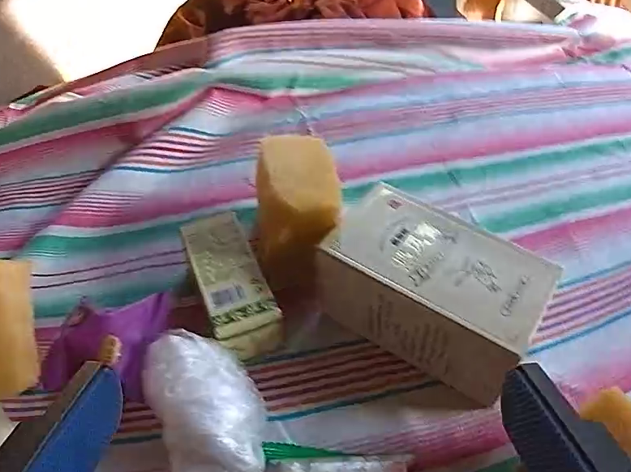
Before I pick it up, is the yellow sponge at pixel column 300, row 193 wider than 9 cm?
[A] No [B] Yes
[A]
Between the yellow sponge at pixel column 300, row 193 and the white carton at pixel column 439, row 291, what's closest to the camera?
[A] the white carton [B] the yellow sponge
[A]
